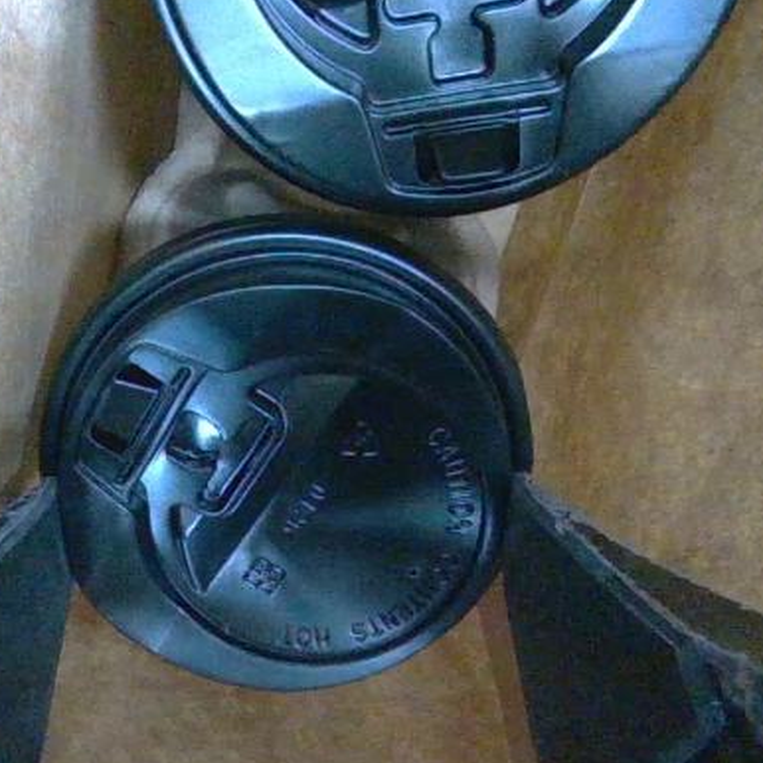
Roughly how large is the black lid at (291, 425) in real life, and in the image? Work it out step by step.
Real size ≈ 7.6 cm
Opposite edges: (212, 677), (352, 232)
Size in the image = √((352 − 212)² + (677 − 232)²) = 467 px
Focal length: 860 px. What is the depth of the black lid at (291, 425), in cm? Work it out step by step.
Distance from the camera = focal length × real size ÷ size in the image = 860 × 7.6 ÷ 467 = 14.0 cm
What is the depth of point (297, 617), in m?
0.14
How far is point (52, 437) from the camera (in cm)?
13.7
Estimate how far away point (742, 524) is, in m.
0.14
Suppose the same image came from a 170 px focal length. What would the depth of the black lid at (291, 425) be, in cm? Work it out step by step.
Distance from the camera = focal length × real size ÷ size in the image = 170 × 7.6 ÷ 467 = 2.8 cm
